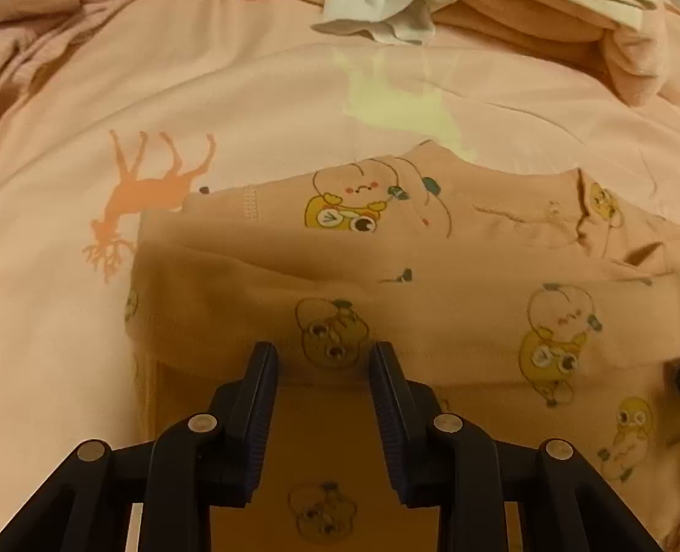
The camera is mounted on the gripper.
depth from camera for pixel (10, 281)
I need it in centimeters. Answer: About 13.6 centimeters.
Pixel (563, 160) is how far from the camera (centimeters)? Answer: About 20.7 centimeters.
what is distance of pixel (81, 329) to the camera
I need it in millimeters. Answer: About 139 millimeters.
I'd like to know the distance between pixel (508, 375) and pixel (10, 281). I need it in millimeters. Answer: About 233 millimeters.
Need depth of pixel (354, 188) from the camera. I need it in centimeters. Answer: About 17.4 centimeters.
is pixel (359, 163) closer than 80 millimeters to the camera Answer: Nope.
